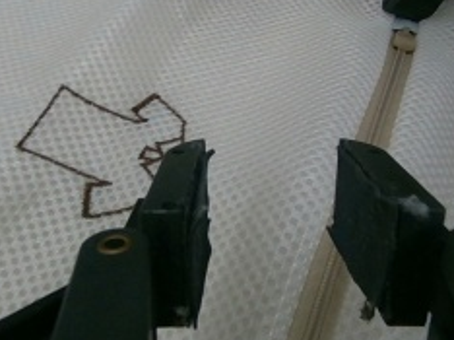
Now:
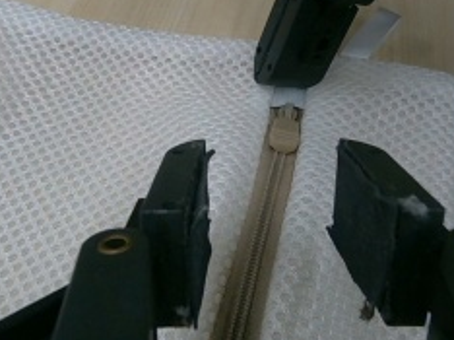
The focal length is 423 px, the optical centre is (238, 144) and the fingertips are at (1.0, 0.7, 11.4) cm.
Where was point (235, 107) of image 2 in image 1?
[366, 26]
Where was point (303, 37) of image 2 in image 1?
out of view
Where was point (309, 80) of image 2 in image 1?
[425, 10]
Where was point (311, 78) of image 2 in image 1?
[427, 8]
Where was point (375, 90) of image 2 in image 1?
out of view
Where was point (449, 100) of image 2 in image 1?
out of view
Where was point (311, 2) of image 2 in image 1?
out of view
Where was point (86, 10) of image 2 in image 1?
out of view
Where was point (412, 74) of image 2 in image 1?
out of view
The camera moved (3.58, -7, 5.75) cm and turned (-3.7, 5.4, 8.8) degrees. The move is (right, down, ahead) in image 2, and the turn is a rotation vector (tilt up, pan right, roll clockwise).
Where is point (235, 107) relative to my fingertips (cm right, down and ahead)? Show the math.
Match in image 1: (366, 26)
Lens distortion: small
Corrected for the turn = (366, 26) rotated by (3.7, -5.4, -8.8) degrees = (305, -16)
Parallax in y = -16 - 107 = -123 px
Pixels from centre = -16 - 144 = -160 px
Depth = (focal length × move down - pixels from centre × move ahead) / parallax = (423 × (-7) - (-160) × 5.75) / (-123) = (-2961 - (-920)) / (-123) = -2041 / (-123) = 16.6 cm
Right of the camera = (x - centre x) × depth / focal length = (235 - 238) × 16.6 / 423 = -0.1 cm
Down from the camera = (y - centre y) × depth / focal length = (107 - 144) × 16.6 / 423 = -1.5 cm
From the fingertips = (right, down, depth) - fingertips = (-0.1, -1.5, 16.6) - (1.0, 0.7, 11.4) = (-1.1, -2.2, 5.2) cm
Between the fingers? no
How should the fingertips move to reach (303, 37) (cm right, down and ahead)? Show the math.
Match in image 1: out of view, so can't triangulate
Depth by eye ≈ 14.5 cm
Right of the camera = (x - centre x) × depth / focal length = (303 - 238) × 14.5 / 423 = 2.2 cm
Down from the camera = (y - centre y) × depth / focal length = (37 - 144) × 14.5 / 423 = -3.7 cm
From the fingertips = (right, down, depth) - fingertips = (2.2, -3.7, 14.5) - (1.0, 0.7, 11.4) = (1.2, -4.4, 3.1) cm
Between the fingers? no
